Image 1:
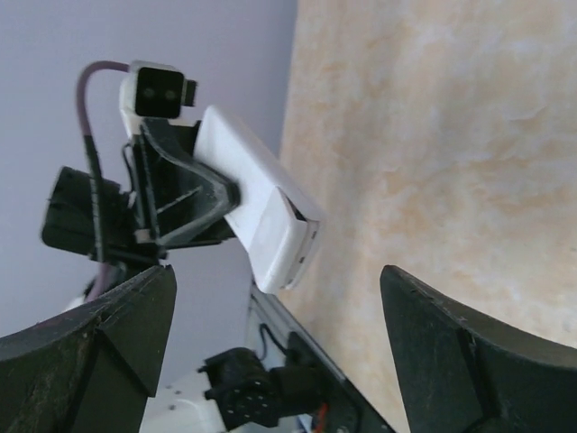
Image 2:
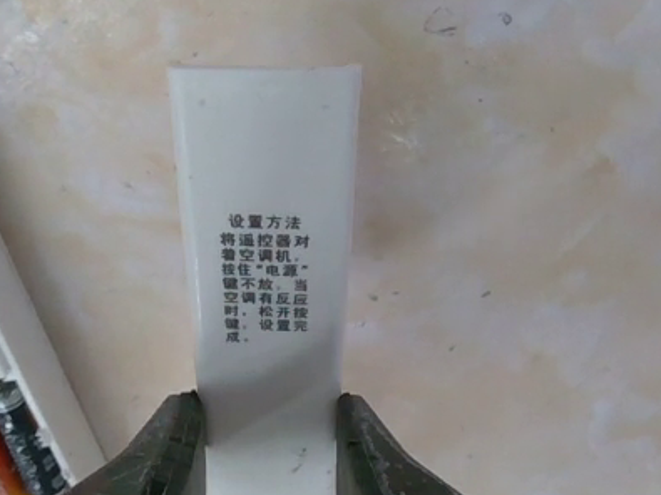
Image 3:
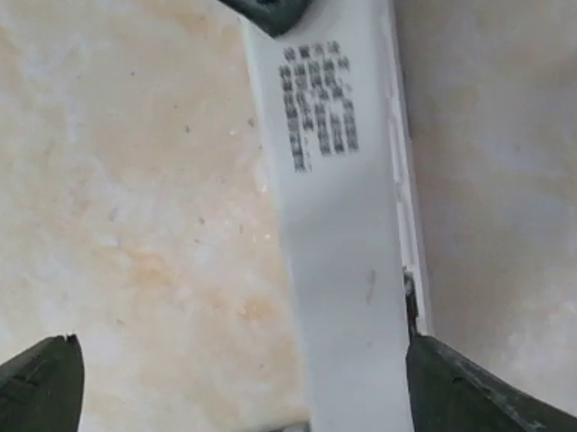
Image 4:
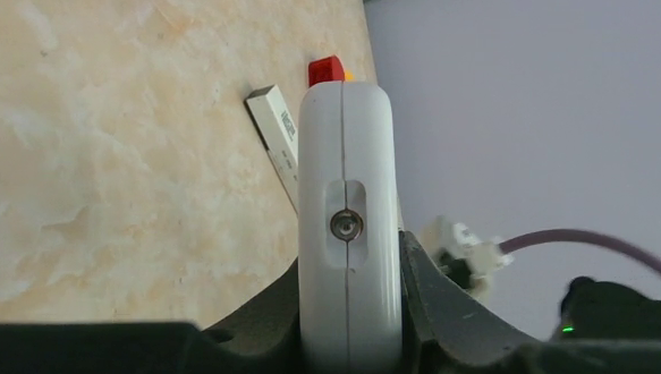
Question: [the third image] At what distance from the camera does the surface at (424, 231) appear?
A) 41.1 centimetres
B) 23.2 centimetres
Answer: B) 23.2 centimetres

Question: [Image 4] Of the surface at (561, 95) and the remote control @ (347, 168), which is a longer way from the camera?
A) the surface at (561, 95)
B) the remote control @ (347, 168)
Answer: A) the surface at (561, 95)

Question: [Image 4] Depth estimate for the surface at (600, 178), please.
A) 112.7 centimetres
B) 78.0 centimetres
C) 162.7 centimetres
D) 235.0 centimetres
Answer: B) 78.0 centimetres

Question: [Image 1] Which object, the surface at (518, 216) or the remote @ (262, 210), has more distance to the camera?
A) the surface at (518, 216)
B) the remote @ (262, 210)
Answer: A) the surface at (518, 216)

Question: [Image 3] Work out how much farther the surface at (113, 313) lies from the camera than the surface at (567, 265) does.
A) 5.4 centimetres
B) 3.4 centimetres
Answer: A) 5.4 centimetres

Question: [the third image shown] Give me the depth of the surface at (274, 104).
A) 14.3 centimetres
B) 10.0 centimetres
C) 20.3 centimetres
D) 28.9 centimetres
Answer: A) 14.3 centimetres

